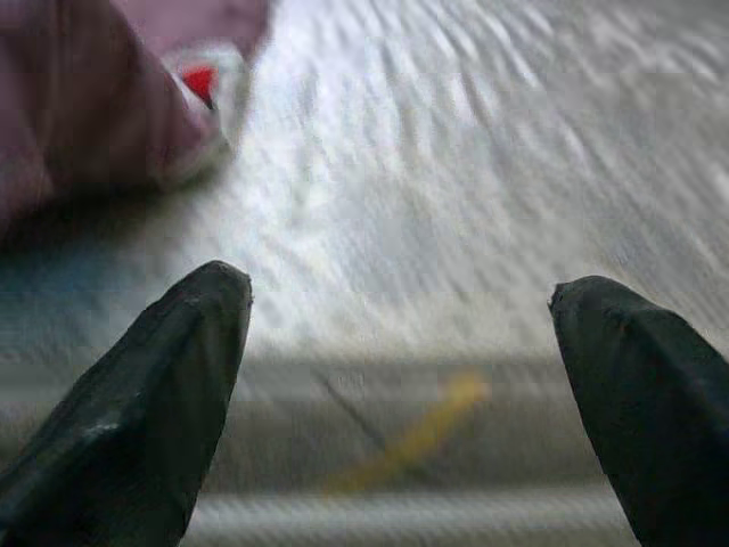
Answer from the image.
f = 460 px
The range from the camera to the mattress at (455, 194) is 289 mm.
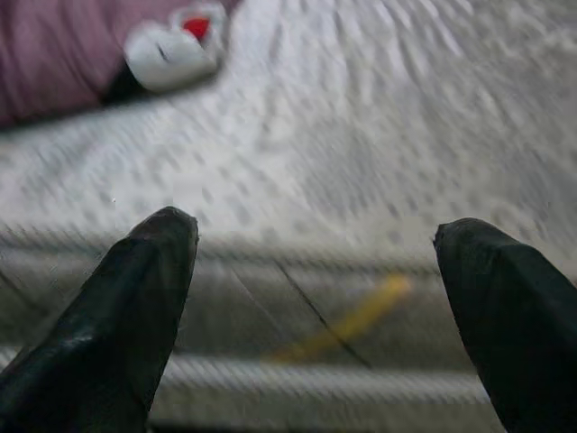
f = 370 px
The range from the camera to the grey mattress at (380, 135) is 283 mm.
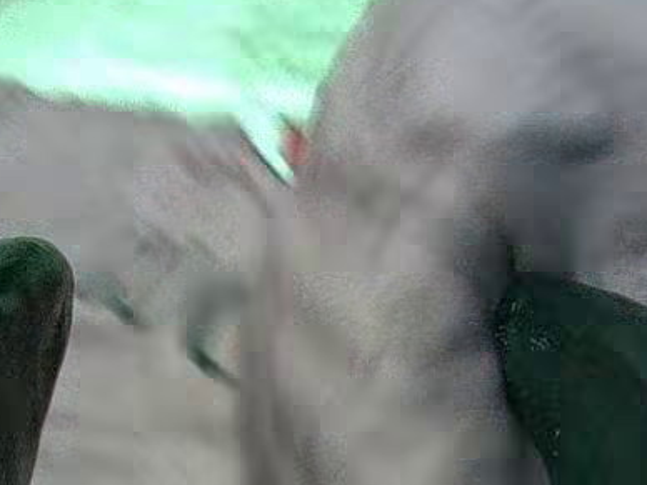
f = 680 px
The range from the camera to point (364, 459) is 101 mm.
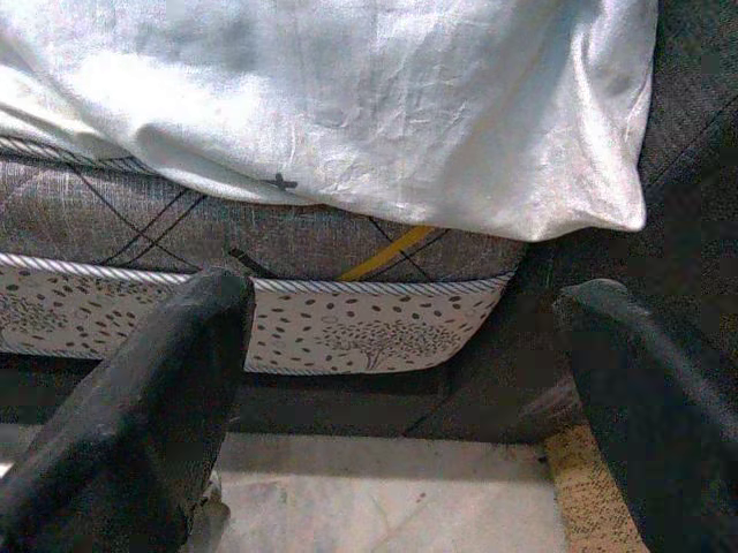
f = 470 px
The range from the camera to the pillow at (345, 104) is 207 mm.
